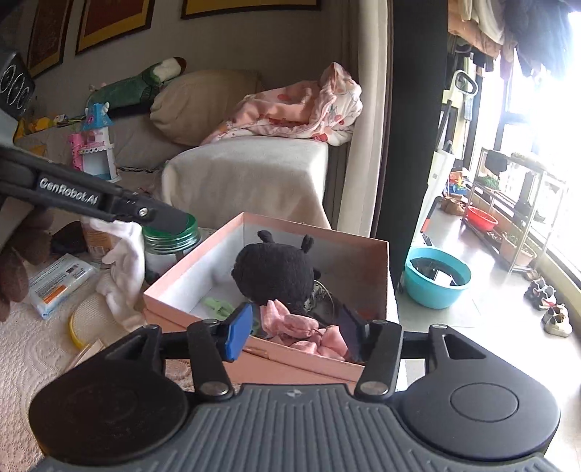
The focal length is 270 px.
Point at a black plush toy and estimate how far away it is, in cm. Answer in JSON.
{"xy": [269, 269], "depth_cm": 26.1}
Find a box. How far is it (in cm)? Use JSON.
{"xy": [352, 264], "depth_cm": 33.8}
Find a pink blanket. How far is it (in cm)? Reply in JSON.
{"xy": [321, 110], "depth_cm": 53.0}
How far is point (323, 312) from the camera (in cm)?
27.4
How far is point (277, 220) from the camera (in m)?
0.347
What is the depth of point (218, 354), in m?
0.071
